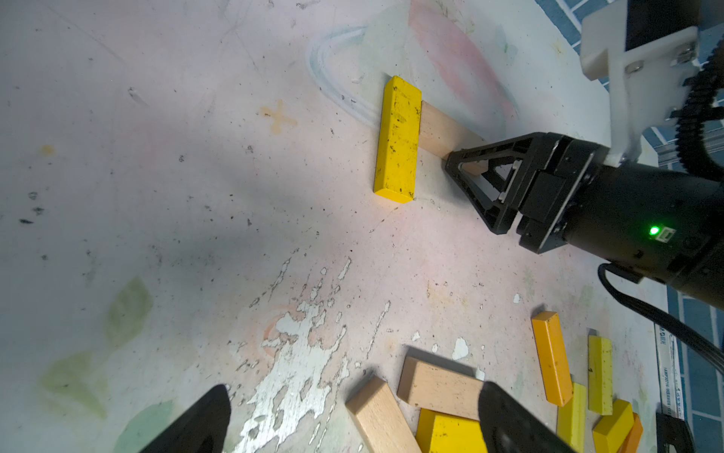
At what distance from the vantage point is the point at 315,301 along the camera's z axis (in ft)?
0.552

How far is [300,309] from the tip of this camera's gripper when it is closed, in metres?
0.077

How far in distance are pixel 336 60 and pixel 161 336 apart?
0.204 m

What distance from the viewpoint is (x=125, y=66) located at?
131mm

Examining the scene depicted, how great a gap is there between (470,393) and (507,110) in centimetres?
29.5

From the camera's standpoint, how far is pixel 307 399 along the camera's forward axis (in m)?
0.160

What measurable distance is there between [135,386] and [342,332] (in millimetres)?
111

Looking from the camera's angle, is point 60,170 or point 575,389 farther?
point 575,389

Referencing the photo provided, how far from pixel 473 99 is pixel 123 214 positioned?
0.313 meters

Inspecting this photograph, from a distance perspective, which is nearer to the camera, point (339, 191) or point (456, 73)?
point (339, 191)

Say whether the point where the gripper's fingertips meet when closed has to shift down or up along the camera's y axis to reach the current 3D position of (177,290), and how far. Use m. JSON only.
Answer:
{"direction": "up", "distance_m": 0.027}

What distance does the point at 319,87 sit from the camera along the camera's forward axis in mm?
184

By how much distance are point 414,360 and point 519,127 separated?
29.4 cm

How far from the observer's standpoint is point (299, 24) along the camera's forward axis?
0.181 m

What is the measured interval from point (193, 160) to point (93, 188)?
4.4 centimetres

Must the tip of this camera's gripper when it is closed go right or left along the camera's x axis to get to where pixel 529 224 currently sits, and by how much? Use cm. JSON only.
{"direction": "right", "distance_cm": 12.2}

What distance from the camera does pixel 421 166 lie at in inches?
8.87

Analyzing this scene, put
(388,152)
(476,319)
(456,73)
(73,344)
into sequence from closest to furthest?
(73,344) < (388,152) < (476,319) < (456,73)

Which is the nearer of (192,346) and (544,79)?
(192,346)

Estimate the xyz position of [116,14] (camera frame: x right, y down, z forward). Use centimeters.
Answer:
(-12.3, -11.1, 13.2)

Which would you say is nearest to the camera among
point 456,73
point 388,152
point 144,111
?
point 144,111

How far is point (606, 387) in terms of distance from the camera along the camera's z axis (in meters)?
0.329

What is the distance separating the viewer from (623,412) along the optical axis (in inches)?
13.60

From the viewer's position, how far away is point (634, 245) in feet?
0.468

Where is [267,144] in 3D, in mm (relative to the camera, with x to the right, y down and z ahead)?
(-56, -58, 162)

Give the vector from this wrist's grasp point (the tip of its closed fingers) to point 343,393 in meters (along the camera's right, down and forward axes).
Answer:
(-0.007, 0.045, 0.077)

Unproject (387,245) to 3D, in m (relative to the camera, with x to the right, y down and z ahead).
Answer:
(0.026, 0.003, 0.199)
